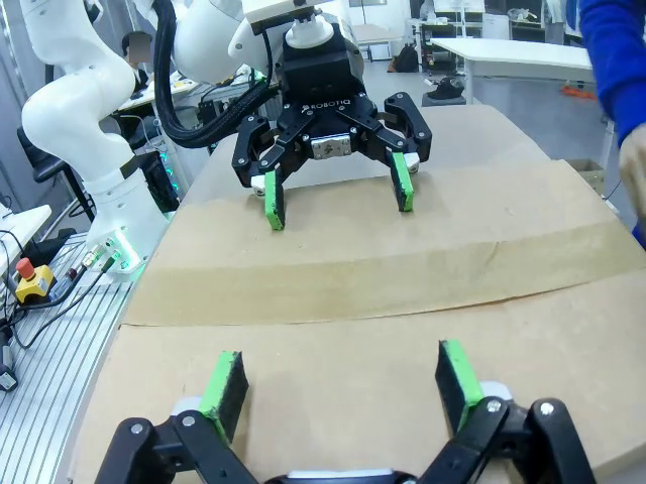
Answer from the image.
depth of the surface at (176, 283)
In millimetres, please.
232
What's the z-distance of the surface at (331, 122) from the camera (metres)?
0.282
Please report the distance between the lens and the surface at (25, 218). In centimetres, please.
73.5
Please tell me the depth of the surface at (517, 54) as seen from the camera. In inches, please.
48.5
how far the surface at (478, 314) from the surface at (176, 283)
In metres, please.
0.187
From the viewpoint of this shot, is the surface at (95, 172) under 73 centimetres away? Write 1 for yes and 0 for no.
1
